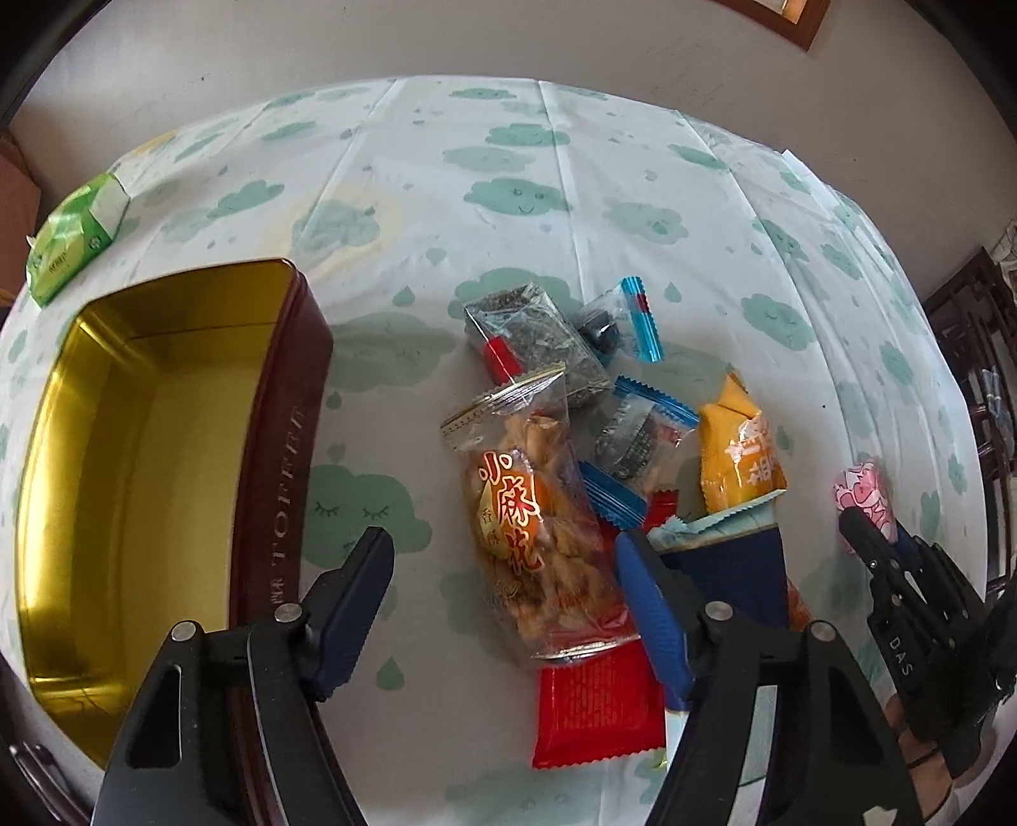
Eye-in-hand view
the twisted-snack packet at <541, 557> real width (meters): 0.040
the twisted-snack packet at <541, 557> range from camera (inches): 4.5
